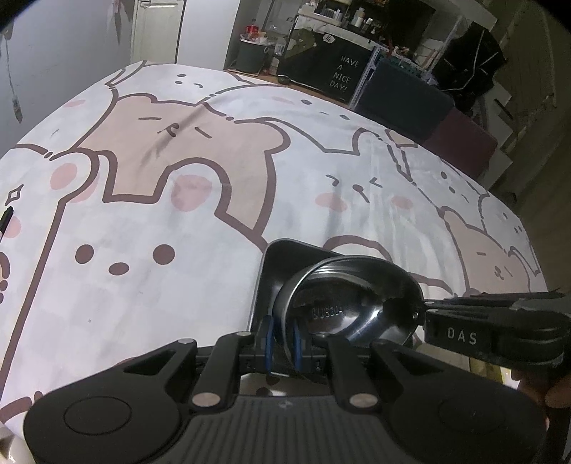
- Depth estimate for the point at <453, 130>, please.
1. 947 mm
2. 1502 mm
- 2.
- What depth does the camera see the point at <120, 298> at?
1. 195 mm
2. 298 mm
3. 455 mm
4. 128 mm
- 1.
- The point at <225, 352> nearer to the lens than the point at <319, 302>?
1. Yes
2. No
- 1.
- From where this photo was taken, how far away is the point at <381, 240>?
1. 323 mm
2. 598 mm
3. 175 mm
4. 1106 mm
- 1.
